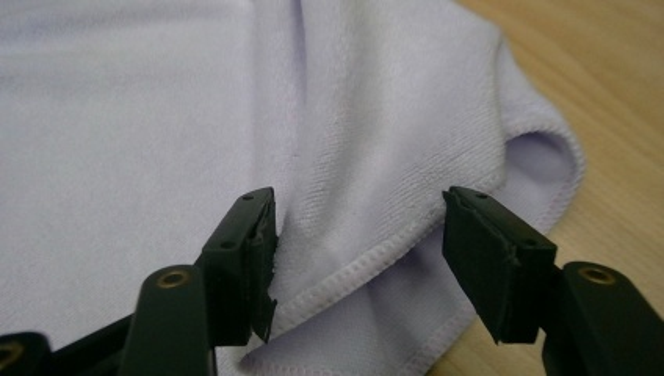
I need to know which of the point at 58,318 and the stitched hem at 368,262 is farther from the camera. the point at 58,318
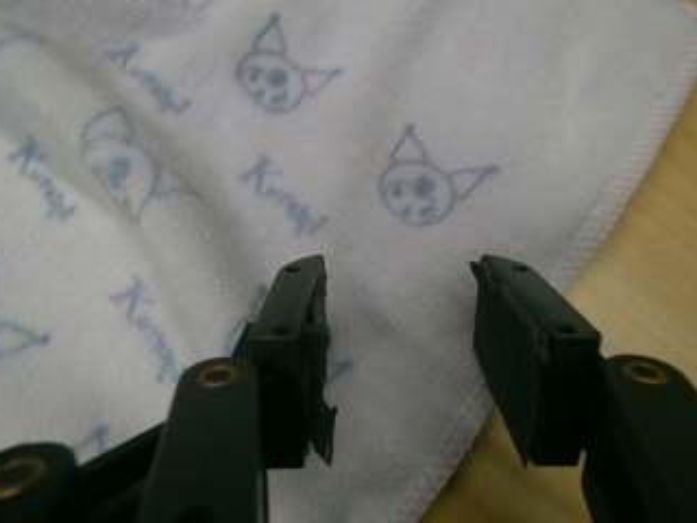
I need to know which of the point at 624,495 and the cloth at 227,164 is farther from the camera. the cloth at 227,164
